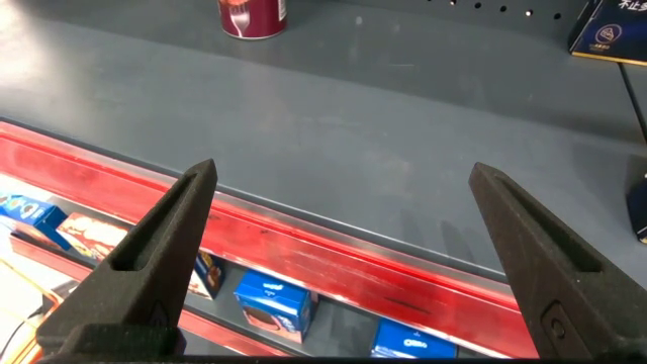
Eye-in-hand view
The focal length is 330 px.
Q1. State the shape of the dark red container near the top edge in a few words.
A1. A round cylinder

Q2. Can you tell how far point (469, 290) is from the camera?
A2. 15.9 cm

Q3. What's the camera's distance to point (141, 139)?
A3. 21.8 cm

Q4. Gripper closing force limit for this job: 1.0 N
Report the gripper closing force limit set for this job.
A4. The gripper closing force limit is 1.0 N.

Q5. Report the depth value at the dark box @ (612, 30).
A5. 28.4 cm

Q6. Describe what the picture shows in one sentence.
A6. Two dark gripper fingers reach toward a mostly empty grey shelf with a red front edge, with a few packaged items on it and on the shelf below.

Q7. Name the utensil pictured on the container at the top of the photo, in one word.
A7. Fork

